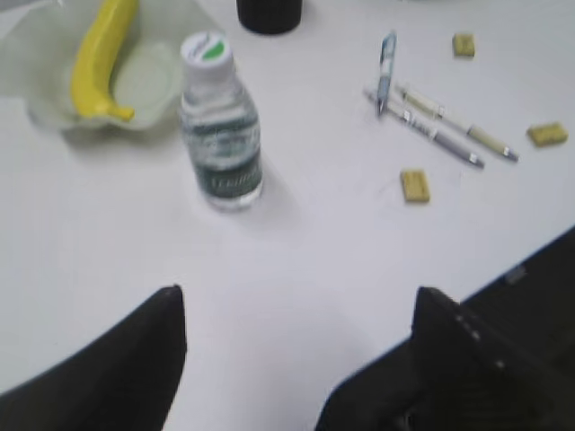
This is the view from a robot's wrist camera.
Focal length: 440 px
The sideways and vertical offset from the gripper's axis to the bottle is 5.0 cm left and 0.4 cm up.
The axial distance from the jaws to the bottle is 19.8 cm.
